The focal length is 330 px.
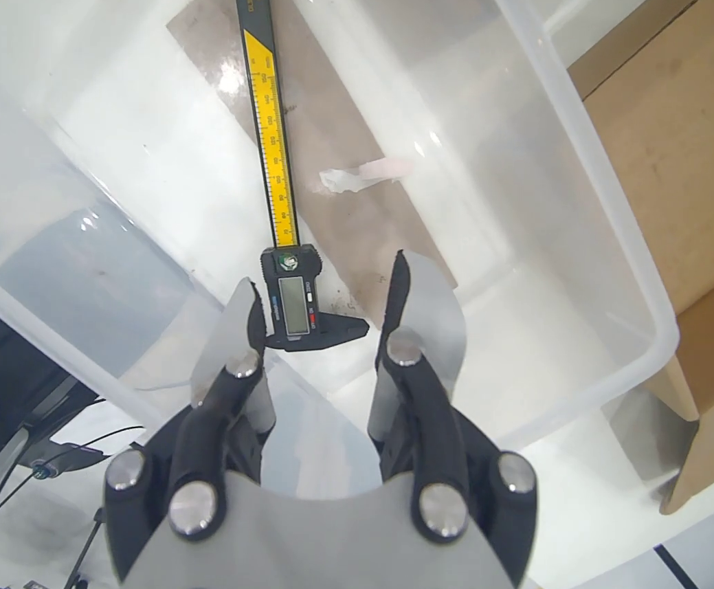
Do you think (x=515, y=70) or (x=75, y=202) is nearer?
(x=515, y=70)

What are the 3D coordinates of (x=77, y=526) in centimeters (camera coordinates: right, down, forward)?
(-119.5, 100.7, 123.9)

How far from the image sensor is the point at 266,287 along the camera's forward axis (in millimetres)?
212

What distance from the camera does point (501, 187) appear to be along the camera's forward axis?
0.182 m

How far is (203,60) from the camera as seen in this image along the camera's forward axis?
0.156 metres

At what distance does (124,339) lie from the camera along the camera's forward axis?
13.7 cm

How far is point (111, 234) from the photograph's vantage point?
0.171 metres

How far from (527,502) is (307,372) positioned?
191mm

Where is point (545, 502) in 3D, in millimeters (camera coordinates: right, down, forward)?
(188, 208, 338)

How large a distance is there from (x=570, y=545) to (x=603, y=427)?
7.41 inches

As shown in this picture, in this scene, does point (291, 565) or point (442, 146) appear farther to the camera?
point (442, 146)

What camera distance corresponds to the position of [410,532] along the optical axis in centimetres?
5.7

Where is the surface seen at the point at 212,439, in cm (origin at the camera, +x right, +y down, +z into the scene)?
(-3.0, 3.1, 6.7)

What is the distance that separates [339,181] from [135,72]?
0.124m

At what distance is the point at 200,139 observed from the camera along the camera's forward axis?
6.77 inches

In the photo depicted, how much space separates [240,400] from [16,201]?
0.154 meters

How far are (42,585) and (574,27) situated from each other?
2.694m

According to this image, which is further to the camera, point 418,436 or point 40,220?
point 40,220

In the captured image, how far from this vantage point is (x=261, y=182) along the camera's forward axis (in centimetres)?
18.6

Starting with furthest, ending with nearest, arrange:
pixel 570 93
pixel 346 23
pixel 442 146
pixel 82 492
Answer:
pixel 82 492 > pixel 442 146 > pixel 346 23 > pixel 570 93

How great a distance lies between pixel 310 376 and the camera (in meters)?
0.245

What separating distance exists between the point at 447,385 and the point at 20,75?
0.838 ft

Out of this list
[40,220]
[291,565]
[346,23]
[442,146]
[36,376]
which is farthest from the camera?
[36,376]
